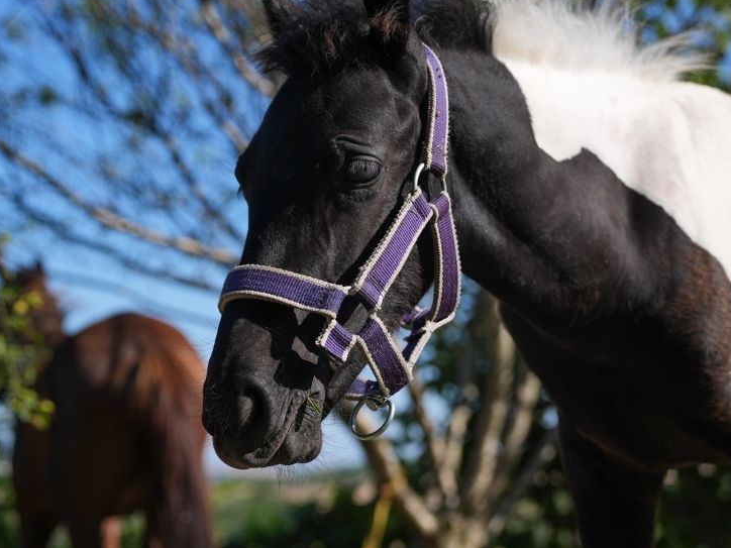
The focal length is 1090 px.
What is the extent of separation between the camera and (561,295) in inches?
84.6

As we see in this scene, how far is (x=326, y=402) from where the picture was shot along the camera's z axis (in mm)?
1901

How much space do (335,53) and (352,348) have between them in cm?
54

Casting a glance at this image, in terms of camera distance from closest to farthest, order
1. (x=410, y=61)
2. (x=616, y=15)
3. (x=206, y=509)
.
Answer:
(x=410, y=61) < (x=616, y=15) < (x=206, y=509)

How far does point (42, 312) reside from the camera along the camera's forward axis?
644 centimetres

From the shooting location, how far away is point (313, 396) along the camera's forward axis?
1836 millimetres

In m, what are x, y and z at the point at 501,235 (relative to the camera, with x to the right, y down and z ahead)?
(0.26, -0.07, 2.12)

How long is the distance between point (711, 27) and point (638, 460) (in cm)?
359

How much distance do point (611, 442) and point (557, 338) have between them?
0.30 m

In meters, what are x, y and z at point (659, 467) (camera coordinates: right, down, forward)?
(0.67, 0.44, 2.46)

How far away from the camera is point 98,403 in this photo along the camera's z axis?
17.7 feet

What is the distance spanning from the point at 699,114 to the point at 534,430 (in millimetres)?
4159

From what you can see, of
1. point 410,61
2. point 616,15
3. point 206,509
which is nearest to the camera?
point 410,61

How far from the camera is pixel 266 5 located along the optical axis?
224cm

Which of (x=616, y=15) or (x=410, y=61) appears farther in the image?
(x=616, y=15)

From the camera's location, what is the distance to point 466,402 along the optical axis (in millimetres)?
6038

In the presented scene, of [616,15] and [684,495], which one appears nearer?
[616,15]

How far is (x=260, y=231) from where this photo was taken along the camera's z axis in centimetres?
189

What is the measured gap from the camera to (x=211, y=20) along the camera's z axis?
220 inches

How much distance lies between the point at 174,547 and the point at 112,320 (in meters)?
1.24

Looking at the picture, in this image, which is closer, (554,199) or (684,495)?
(554,199)

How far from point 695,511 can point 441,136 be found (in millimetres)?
4780

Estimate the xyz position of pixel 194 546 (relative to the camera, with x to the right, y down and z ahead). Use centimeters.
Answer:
(-83, 132, 529)
